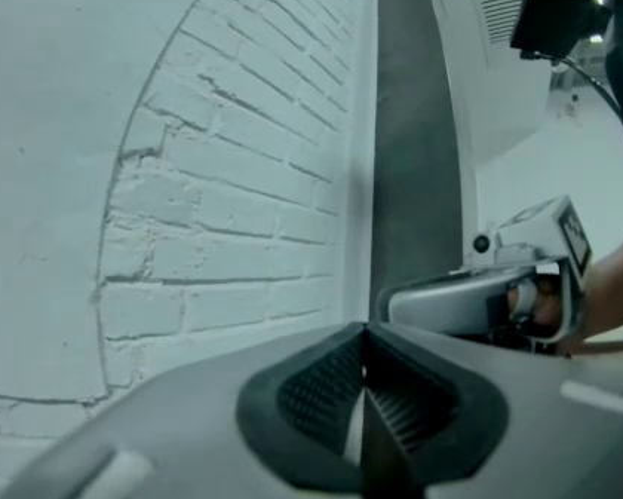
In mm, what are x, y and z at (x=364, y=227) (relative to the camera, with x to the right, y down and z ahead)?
(118, -48, 493)

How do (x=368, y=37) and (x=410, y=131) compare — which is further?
(x=368, y=37)

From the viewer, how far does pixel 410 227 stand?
43.1cm

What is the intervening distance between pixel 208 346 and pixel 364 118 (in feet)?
1.967

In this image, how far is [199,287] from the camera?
0.888 feet

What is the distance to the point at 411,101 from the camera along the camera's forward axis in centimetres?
43.0

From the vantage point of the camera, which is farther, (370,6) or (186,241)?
(370,6)

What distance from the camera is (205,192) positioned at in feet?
0.901

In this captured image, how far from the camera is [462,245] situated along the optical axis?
1.162 ft

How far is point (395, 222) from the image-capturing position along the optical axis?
17.94 inches

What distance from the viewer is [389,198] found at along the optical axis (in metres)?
0.467

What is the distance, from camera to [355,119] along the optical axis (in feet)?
1.653

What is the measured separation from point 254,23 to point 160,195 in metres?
0.367

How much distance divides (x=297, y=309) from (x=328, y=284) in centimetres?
8.5

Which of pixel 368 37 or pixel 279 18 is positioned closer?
pixel 279 18

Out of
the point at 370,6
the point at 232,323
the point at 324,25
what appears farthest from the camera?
the point at 370,6

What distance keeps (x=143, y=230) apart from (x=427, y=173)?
483mm

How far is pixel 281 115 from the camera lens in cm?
35.6

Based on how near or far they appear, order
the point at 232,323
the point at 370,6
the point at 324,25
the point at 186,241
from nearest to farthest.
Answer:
the point at 186,241 → the point at 232,323 → the point at 324,25 → the point at 370,6

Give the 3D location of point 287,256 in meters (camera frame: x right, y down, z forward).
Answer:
(-0.040, 0.011, 0.367)

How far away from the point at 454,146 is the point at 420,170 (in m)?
0.088

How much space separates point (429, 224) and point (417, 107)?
0.287 metres

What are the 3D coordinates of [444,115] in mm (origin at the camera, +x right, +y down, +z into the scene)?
(281, -287, 372)
